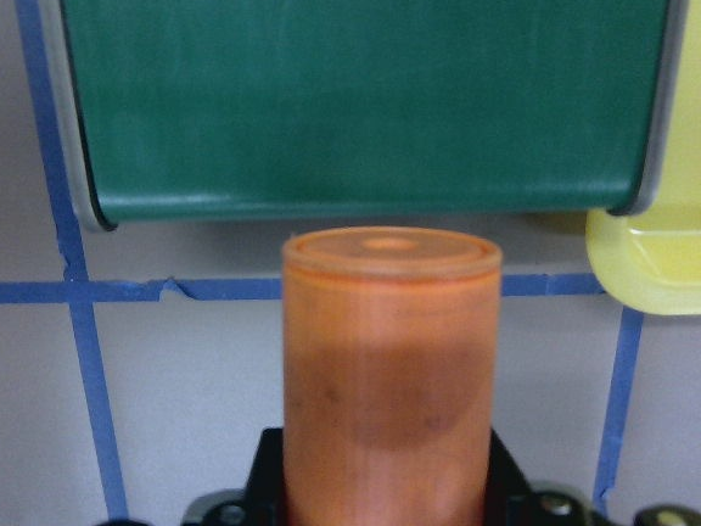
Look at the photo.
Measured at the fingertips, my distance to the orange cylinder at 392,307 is 6.5 cm.
